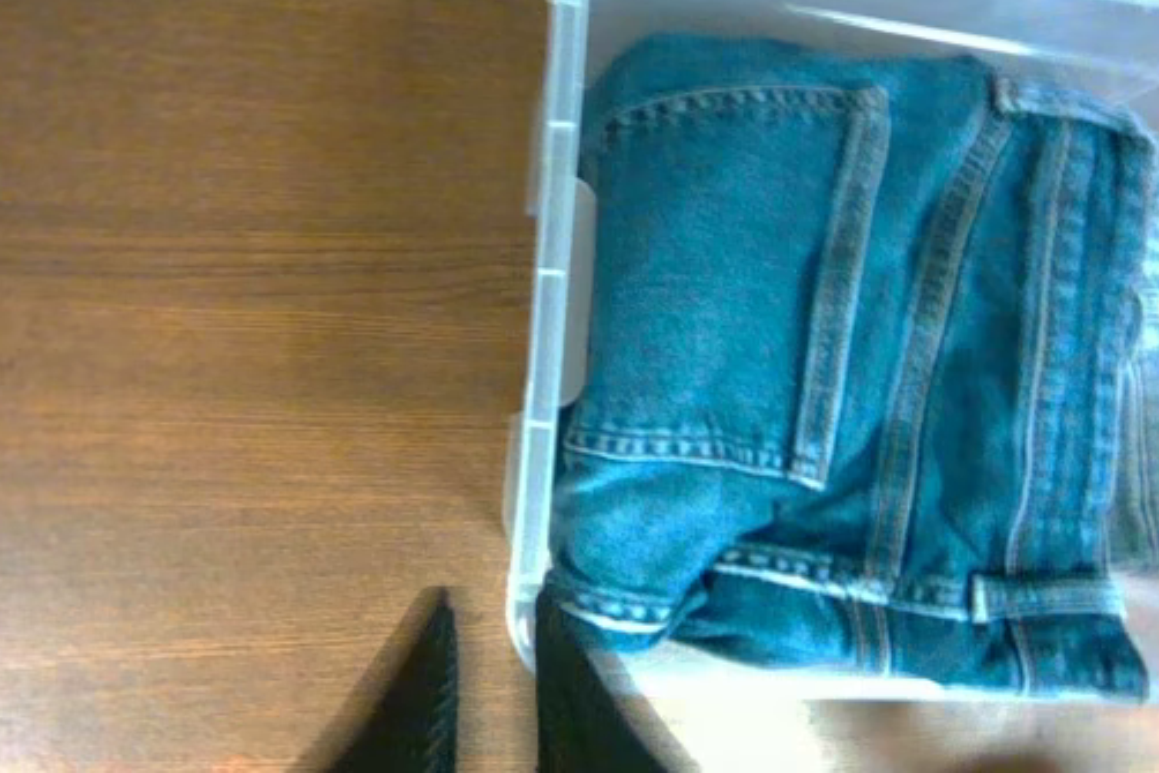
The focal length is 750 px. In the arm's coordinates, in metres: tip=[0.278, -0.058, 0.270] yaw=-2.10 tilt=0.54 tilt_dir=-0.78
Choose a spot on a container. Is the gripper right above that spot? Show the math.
Container: at (1125, 38)
Spot straight below the gripper: (415, 462)
Error right in the image ≈ 0.192 m
Error up in the image ≈ 0.135 m
Image right, in the arm's axes = (cos(yaw), sin(yaw)) = (cos(-2.10), sin(-2.10)) = (-0.505, -0.863)
Image up, in the arm's axes = (-sin(yaw), cos(yaw)) = (0.863, -0.505)
Move = error right × image right + error up × image up = 0.192 × (-0.505, -0.863) + 0.135 × (0.863, -0.505) = (0.020, -0.234) m
Goal = tip + move = (0.278, -0.058) + (0.020, -0.234) = (0.298, -0.292) m
Distance to move = √(0.020² + (-0.234)²) = 0.235 m
Lined up (within 0.02 m)? 0.235 ≥ 0.02, so no
